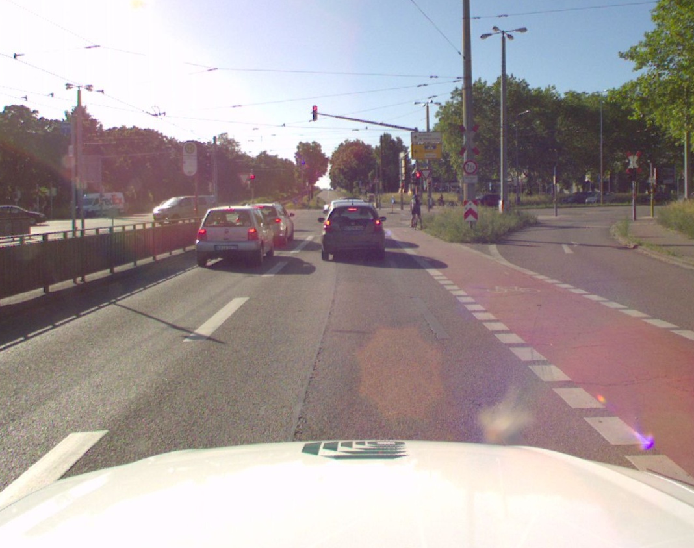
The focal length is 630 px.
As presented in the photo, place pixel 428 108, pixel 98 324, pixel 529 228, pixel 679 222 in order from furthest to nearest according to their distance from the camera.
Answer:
pixel 428 108, pixel 529 228, pixel 679 222, pixel 98 324

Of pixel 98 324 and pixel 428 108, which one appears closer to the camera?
pixel 98 324

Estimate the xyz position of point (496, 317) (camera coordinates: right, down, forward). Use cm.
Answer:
(195, 53, 833)

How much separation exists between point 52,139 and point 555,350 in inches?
3006

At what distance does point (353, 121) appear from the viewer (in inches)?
1486

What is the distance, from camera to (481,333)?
24.1 feet

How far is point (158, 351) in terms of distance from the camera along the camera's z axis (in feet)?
22.1

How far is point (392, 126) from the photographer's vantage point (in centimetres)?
3910

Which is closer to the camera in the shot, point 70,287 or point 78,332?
point 78,332

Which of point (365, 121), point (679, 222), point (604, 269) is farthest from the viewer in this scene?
point (365, 121)

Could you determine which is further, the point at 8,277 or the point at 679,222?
the point at 679,222

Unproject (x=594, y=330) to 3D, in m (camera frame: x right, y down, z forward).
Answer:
(2.86, 0.62, 7.42)

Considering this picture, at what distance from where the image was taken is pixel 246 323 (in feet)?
26.5

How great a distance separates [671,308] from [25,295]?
9675 millimetres

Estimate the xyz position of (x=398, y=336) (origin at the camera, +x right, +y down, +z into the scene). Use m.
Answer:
(0.57, 0.67, 7.24)

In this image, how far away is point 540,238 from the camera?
24.3 m

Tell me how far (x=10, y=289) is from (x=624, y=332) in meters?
8.34

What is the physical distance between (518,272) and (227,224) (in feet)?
22.7

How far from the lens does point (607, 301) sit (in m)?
9.57

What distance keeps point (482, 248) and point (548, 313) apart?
11.6 meters

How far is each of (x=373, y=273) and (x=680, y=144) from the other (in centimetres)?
2457

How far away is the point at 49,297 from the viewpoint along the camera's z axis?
9903 mm

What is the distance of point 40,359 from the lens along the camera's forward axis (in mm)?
6458
